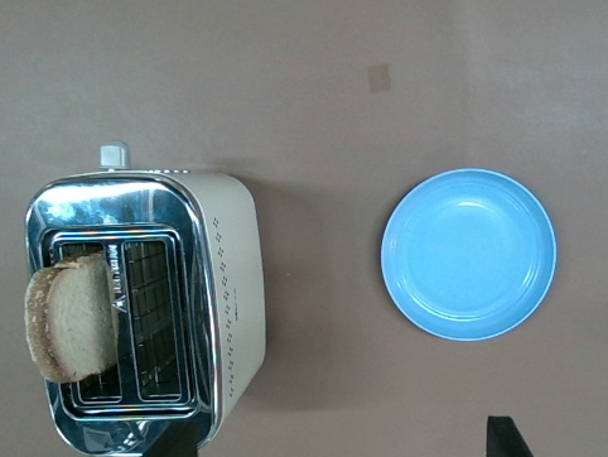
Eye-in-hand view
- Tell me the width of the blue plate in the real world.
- 19.9 cm
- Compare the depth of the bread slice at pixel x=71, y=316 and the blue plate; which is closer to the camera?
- the bread slice
